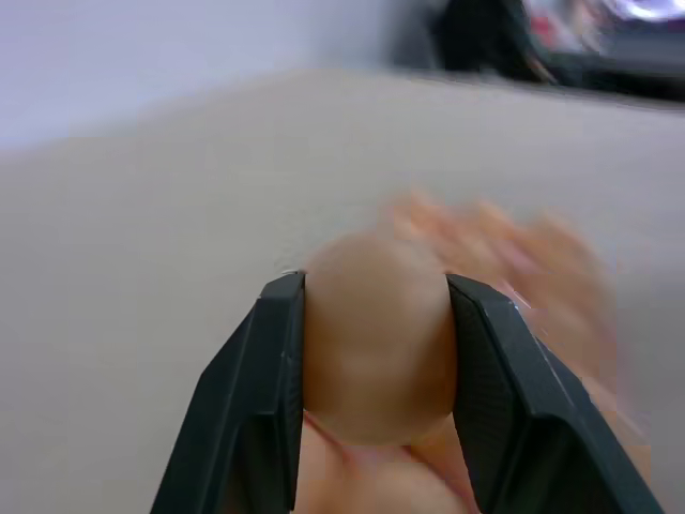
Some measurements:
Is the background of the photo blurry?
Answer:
Yes, it is blurry.
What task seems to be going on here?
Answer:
The gripper seems to be passing an egg to or taking it from a person's hand.
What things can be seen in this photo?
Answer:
A brown egg, two dark gripper jaws, a blurry hand, a pale surface and some blurry dark items in the top right corner.
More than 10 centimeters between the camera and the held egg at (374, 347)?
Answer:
no
